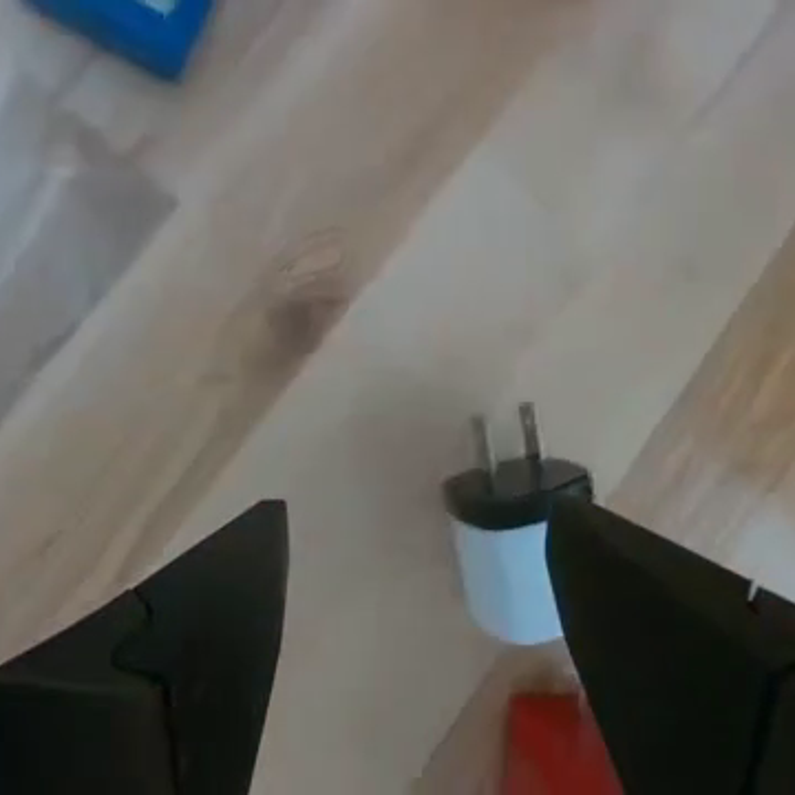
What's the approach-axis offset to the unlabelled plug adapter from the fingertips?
5 cm

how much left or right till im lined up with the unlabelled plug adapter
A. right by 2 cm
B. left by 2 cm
A.

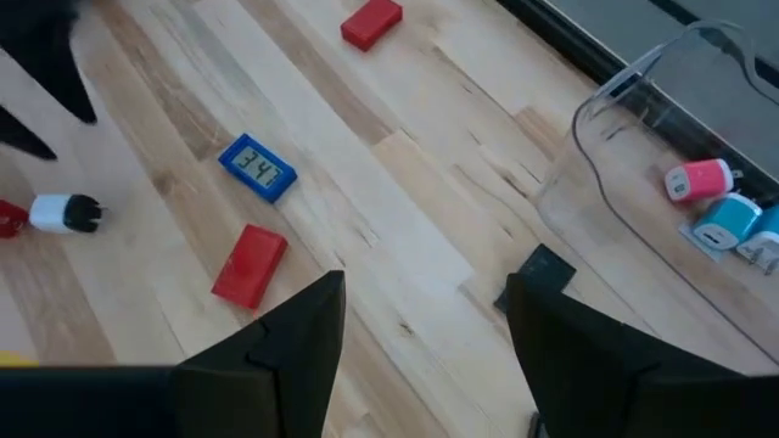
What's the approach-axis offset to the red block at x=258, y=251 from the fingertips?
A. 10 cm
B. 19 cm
B.

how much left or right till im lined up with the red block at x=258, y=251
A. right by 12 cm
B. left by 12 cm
B.

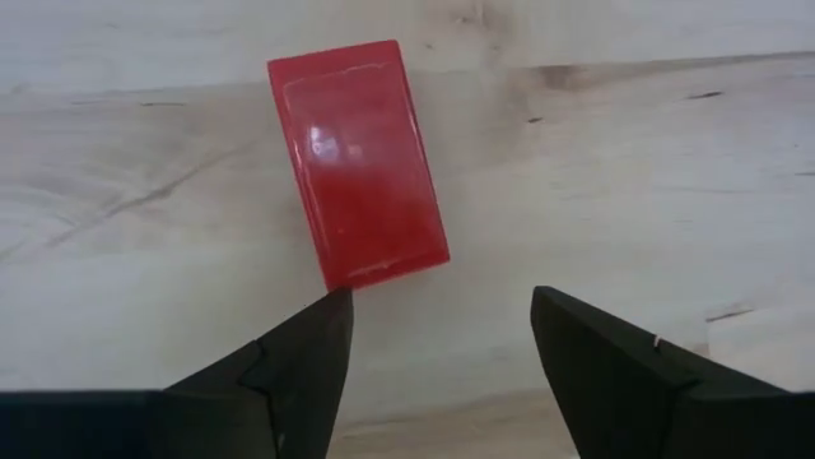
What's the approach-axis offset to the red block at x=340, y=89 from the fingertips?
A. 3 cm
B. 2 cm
B.

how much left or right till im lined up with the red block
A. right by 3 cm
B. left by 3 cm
B.

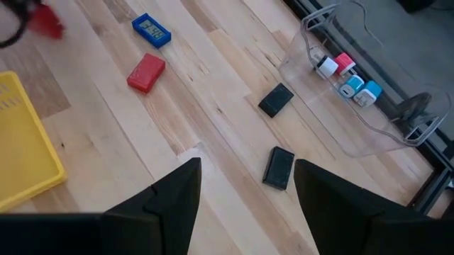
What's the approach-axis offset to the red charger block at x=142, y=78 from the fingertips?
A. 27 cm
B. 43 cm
A.

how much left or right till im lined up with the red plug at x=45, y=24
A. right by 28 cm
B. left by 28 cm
B.

